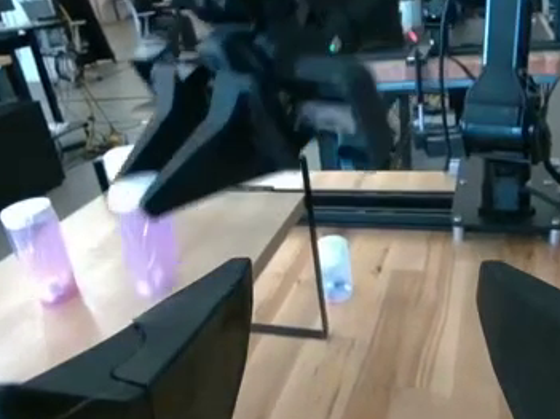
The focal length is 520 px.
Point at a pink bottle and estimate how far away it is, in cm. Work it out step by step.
Pixel: (29, 220)
Edges: (21, 200), (63, 300)
Apparent size = √((63 − 21)² + (300 − 200)²) = 108 px
True size ≈ 6.6 cm
Distance = focal length × true size ÷ apparent size = 520 × 6.6 ÷ 108 = 31.8 cm
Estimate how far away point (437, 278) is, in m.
0.544
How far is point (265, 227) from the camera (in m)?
0.379
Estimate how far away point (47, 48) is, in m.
4.047
